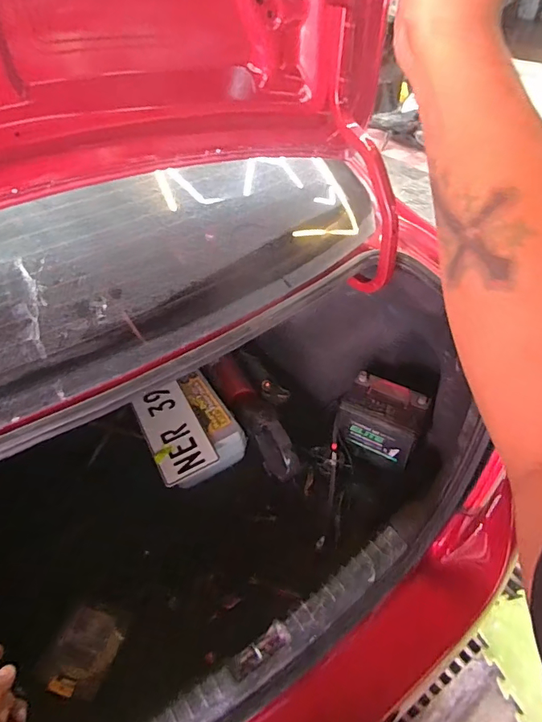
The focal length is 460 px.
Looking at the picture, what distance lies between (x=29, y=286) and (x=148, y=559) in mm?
750

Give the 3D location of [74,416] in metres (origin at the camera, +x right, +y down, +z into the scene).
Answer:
(-0.252, 0.071, 0.589)

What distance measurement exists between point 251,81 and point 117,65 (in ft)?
0.635

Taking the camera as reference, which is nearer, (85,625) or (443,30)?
(443,30)

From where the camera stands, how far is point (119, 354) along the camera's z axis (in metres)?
0.647

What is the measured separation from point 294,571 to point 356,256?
715mm

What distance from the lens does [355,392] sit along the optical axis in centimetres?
116.7

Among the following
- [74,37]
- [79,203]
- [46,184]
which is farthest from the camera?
[79,203]

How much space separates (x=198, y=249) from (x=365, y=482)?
0.756 meters

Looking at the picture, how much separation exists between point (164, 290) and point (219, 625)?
29.53 inches

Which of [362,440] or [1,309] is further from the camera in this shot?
[362,440]

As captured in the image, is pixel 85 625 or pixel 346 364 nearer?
pixel 85 625

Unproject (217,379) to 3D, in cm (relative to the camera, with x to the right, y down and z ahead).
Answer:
(-15.6, 5.5, 134.0)

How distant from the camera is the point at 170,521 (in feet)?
3.861

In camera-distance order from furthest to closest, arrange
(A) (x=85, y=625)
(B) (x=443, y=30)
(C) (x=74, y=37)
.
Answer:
(A) (x=85, y=625), (C) (x=74, y=37), (B) (x=443, y=30)

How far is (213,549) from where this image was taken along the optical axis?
112.3 centimetres

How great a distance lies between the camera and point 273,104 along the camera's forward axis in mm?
718

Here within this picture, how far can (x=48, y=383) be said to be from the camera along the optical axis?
60.6 cm

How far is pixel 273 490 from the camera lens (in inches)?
46.55

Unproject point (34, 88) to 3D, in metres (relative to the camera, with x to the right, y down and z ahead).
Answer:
(-0.280, -0.323, 0.543)

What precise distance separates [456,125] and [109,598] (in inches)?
44.77

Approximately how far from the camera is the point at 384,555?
0.887 metres

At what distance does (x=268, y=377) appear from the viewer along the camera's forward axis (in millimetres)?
1368
